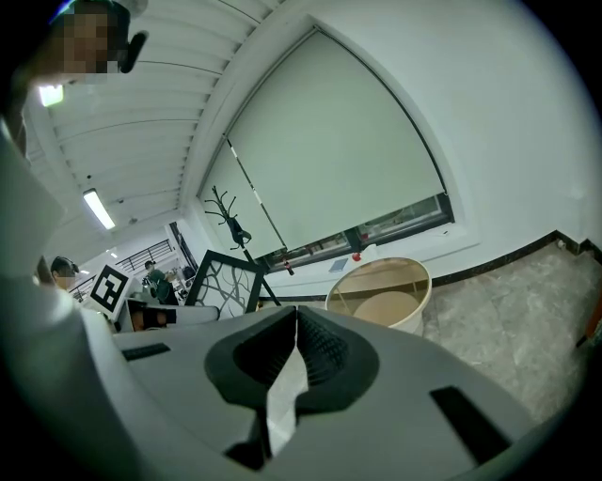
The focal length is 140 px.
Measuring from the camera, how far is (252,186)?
1729 millimetres

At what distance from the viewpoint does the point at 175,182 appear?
223.8cm

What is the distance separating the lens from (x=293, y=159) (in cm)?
129.7

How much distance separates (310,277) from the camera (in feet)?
5.01

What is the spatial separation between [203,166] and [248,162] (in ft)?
3.87

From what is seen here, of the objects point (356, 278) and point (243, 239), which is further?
point (243, 239)

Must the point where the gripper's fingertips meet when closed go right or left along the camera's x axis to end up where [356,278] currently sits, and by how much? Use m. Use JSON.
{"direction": "right", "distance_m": 0.426}

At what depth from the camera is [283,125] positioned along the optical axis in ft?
3.91

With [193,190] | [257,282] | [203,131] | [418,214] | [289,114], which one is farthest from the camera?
[193,190]

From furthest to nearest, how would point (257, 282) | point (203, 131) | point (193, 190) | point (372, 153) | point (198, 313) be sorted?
point (193, 190) > point (203, 131) > point (372, 153) > point (257, 282) > point (198, 313)

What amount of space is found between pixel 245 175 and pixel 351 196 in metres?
1.38

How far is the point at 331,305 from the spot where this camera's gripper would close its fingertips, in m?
0.84

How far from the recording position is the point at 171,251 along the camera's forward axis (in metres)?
5.84

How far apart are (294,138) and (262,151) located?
0.45m

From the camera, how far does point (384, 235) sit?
1286mm

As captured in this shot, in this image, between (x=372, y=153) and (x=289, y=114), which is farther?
(x=289, y=114)

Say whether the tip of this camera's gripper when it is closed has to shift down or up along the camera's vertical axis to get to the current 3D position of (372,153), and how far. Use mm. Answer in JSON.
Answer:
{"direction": "up", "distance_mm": 715}

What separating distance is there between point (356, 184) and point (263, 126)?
1.20 metres

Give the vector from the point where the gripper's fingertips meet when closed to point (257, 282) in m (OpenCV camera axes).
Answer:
(-0.068, 0.023, 0.133)

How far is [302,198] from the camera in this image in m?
1.42

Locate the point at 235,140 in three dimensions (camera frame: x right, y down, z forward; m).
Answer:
(-0.859, -1.327, 1.583)

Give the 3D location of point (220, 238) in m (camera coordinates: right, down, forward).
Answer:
(-1.688, -0.028, 2.803)

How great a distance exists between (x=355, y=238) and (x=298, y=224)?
2.040 feet

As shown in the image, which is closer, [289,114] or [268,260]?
[289,114]

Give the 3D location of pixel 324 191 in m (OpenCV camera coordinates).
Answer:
(0.223, -0.448, 1.268)

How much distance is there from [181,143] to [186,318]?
2692mm

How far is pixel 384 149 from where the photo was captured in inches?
34.35
